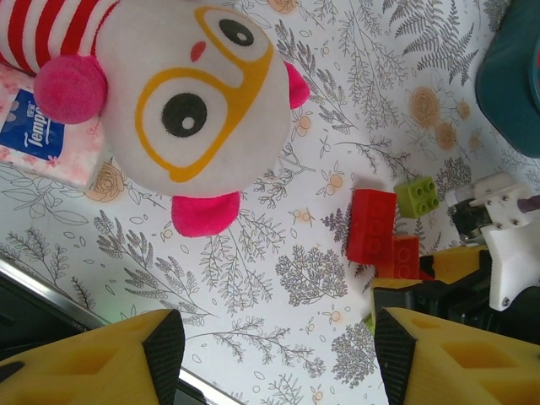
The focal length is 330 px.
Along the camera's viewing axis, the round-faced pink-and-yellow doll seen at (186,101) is 159 millimetres out.
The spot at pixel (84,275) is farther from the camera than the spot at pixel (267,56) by 34 millimetres.
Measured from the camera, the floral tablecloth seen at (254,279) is 265 millimetres away.
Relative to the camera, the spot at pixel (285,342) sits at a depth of 277 millimetres.
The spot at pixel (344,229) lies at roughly 297 millimetres from the camera.
